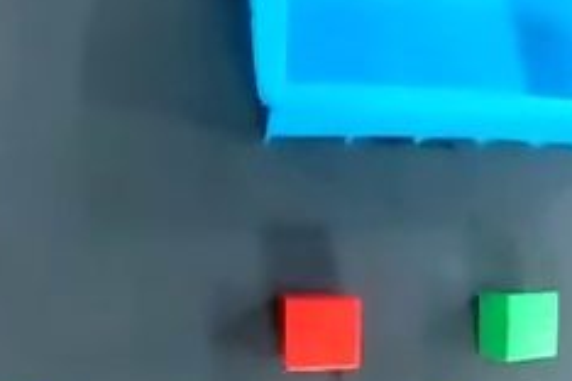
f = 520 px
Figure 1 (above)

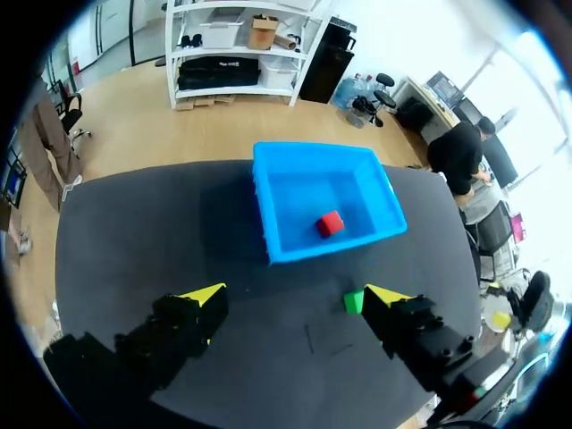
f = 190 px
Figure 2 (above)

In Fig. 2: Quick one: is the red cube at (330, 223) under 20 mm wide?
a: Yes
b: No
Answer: b
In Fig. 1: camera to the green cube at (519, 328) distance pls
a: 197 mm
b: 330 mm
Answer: a
